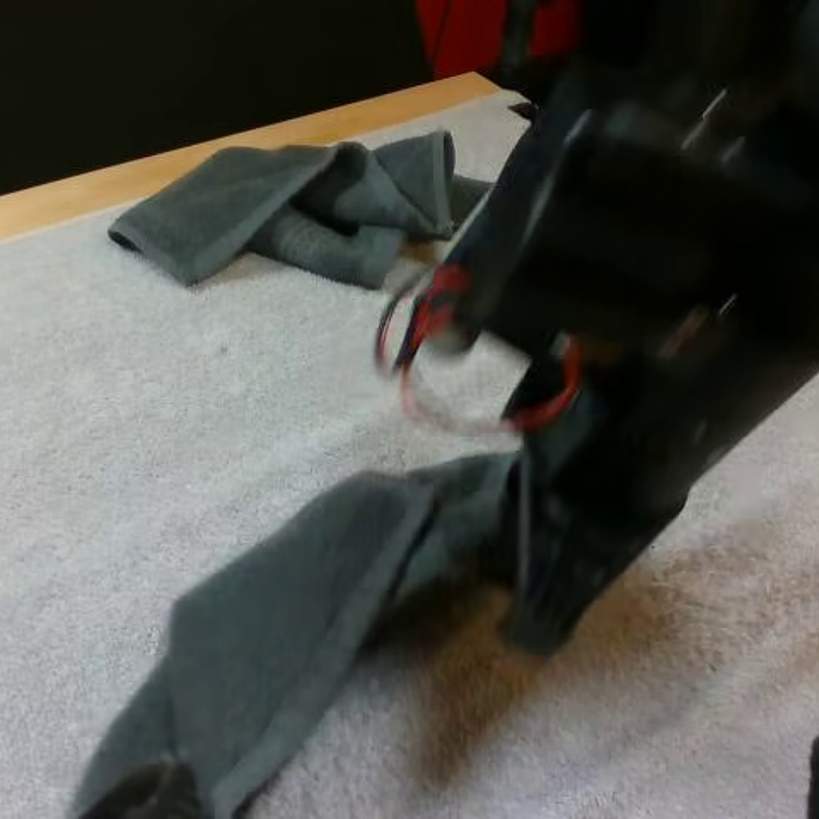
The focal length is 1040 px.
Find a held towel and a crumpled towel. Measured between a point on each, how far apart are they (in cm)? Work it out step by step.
Held towel: pixel (297, 623), depth ≈ 44.6 cm
Crumpled towel: pixel (297, 202), depth ≈ 67.2 cm
Gap across the image ≈ 23.2 cm
Depth gap = 67.2 − 44.6 = 22.6 cm
Straight-line distance = √(gap across the image² + depth gap²) = √(23.2² + 22.6²) = 32.4 cm
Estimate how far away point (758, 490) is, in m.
0.558
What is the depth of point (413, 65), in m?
0.994
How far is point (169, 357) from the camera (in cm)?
57.5
